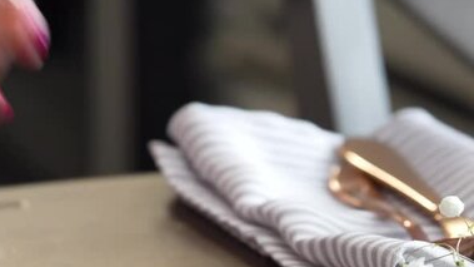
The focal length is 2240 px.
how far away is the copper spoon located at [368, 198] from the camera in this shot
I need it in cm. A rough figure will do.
111 centimeters.
